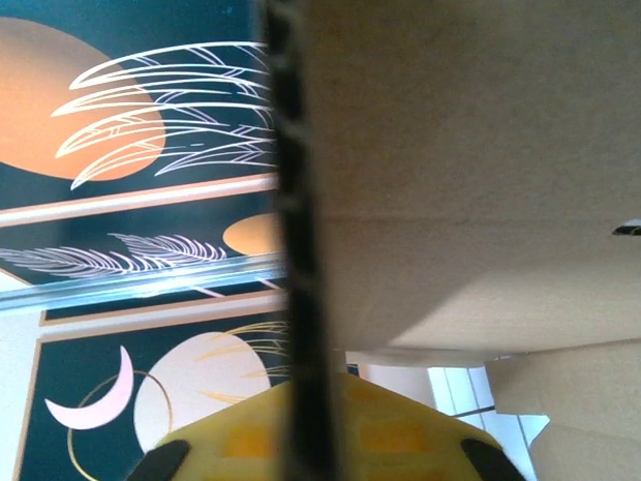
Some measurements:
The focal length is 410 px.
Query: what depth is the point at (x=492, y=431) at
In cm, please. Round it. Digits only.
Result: 42
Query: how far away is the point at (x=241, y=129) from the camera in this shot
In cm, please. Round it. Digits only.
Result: 50
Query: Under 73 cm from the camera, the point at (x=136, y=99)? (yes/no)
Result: yes
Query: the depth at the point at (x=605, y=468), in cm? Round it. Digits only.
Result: 24
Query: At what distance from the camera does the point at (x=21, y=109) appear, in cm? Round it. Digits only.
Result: 43
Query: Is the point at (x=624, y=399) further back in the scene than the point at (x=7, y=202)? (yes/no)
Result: no
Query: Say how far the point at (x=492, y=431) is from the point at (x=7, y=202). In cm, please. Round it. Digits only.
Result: 68
